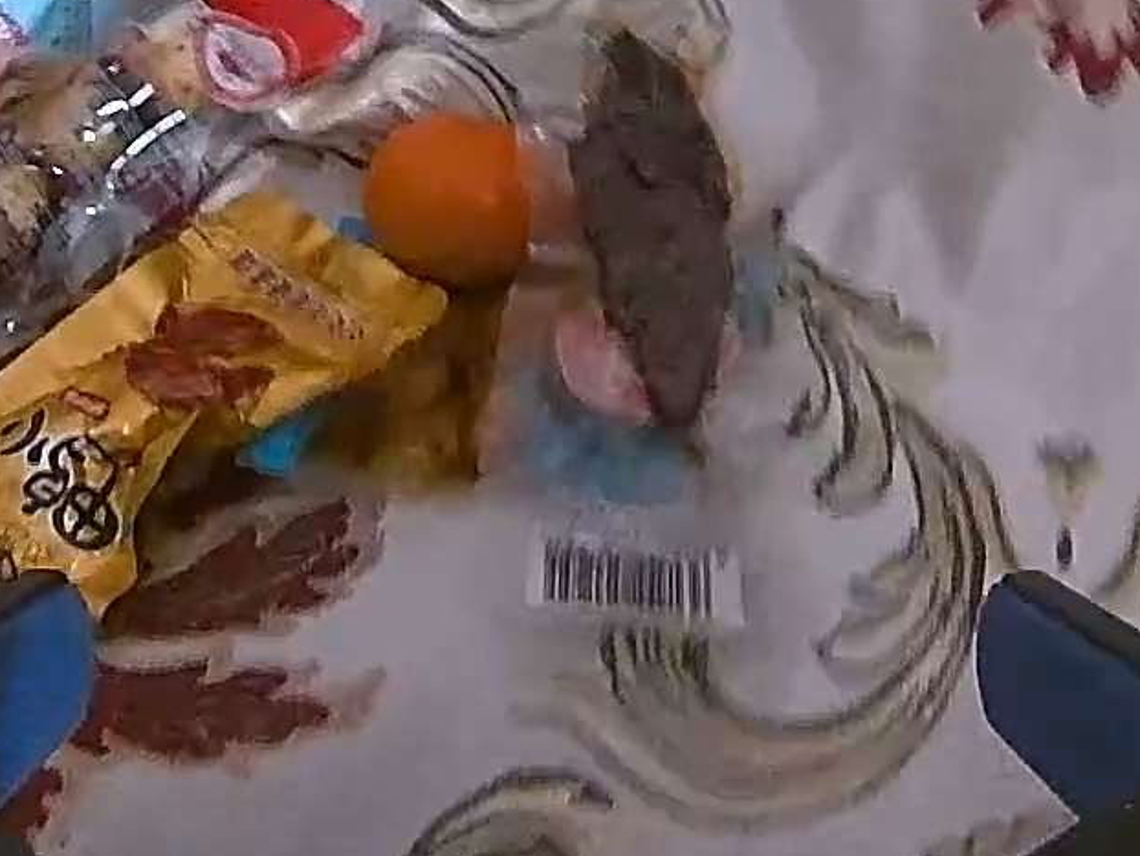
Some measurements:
how far is the barcode near (585, 574) from the orange near (442, 176) in real life
No need to be exact.
Answer:
9 centimetres
I'm about to grab the orange near (442, 176). How wide is it? No need to be exact.
Answer:
3 centimetres
Which is nearest the camera out of the orange near (442, 176) and the barcode near (585, 574)?
Answer:
the barcode
How far off is the gold packet near (248, 318) from whoever took this picture? No need to be exact.
Answer:
26 centimetres
